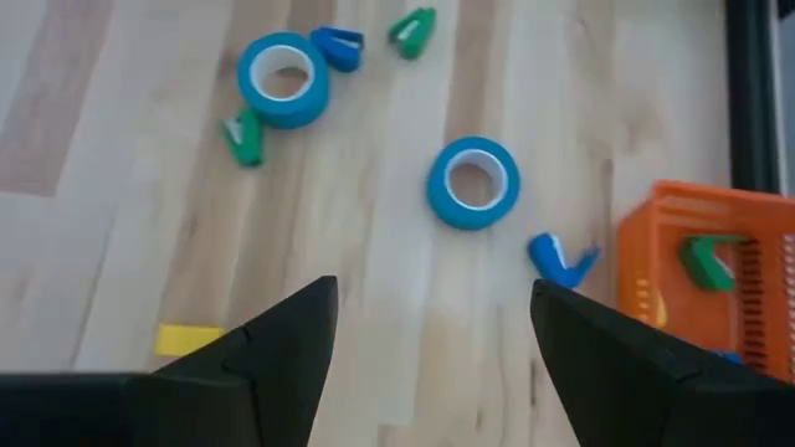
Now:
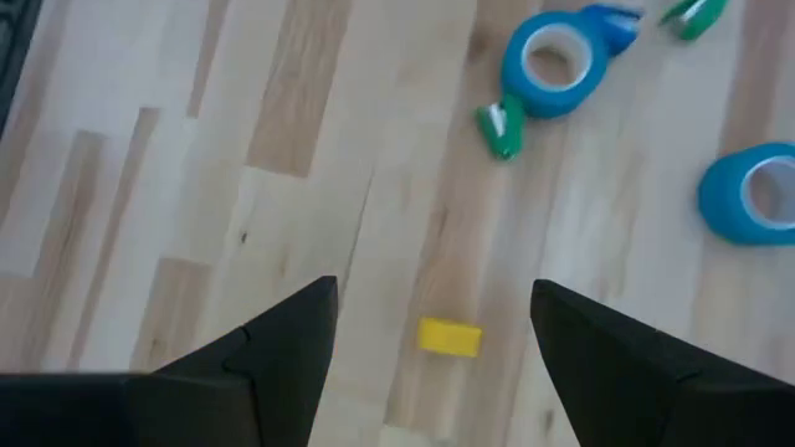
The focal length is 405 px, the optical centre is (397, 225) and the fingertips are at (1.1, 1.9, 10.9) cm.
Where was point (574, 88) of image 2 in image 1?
[298, 99]
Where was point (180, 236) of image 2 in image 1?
out of view
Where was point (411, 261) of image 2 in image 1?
[161, 270]
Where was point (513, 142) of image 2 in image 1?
[254, 150]
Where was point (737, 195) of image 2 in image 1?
[443, 183]
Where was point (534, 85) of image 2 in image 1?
[262, 97]
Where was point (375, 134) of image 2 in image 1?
[126, 151]
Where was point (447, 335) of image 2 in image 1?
[182, 338]
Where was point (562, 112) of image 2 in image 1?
[298, 122]
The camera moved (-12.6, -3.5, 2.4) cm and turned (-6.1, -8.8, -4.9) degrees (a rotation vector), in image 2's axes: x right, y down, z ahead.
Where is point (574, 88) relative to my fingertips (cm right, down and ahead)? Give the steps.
In image 1: (298, 99)
Lens distortion: small
With the camera's turn undone = (298, 99) rotated by (6.1, 8.8, 4.9) degrees = (372, 48)
Shift in x = 372 - 574 = -202 px
Pixels from centre = 372 - 397 = -25 px
Depth = (focal length * move right - pixels from centre * move ahead) / shift = (405 * (-12.6) - (-25) * 2.4) / (-202) = (-5103 - (-60)) / (-202) = -5043 / (-202) = 25.0 cm
Right of the camera = (x - centre x) * depth / focal length = (574 - 397) * 25.0 / 405 = 10.9 cm
Down from the camera = (y - centre y) * depth / focal length = (88 - 225) * 25.0 / 405 = -8.5 cm
From the fingertips = (right, down, depth) - fingertips = (10.9, -8.5, 25.0) - (1.1, 1.9, 10.9) = (9.8, -10.4, 14.1) cm
Between the fingers? no
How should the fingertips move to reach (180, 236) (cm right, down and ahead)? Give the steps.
In image 1: out of view, so can't triangulate
Depth ≈ 27.9 cm
Right of the camera ≈ -15.1 cm
Down from the camera ≈ 0.8 cm
From the fingertips = (right, down, depth) - fingertips = (-15.1, 0.8, 27.9) - (1.1, 1.9, 10.9) = (-16.2, -1.1, 17.0) cm
Between the fingers? no
